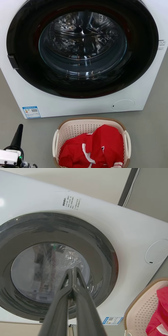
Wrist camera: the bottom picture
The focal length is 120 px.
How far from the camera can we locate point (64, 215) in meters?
0.301

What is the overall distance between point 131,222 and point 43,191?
0.284 m

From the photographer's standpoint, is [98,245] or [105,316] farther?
[105,316]

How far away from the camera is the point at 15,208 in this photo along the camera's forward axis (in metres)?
0.292

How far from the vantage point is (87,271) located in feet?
1.424

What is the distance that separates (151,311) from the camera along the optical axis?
436 millimetres

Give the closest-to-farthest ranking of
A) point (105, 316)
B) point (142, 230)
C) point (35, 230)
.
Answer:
point (35, 230)
point (142, 230)
point (105, 316)

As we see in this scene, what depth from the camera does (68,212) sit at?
1.073 ft

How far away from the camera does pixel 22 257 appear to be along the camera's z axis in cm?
36.7

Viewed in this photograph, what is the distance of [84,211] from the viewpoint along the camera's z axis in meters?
0.337

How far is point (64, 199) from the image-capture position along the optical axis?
311 millimetres

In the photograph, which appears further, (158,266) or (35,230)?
(158,266)

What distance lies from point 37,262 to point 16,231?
0.148 meters

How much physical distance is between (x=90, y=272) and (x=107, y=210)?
219mm

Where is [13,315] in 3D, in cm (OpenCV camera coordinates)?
(-31.1, 28.4, 47.1)

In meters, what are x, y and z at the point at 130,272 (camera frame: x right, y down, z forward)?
(0.186, 0.083, 0.486)

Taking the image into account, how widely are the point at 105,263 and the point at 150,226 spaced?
0.199m

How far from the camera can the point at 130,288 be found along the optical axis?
20.93 inches

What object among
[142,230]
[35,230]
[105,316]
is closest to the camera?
[35,230]

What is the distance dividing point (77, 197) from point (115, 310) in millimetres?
544

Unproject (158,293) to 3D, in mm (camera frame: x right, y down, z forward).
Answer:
(237, 134, 386)

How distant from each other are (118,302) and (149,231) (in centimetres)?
34.8

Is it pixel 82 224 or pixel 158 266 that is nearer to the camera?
pixel 82 224
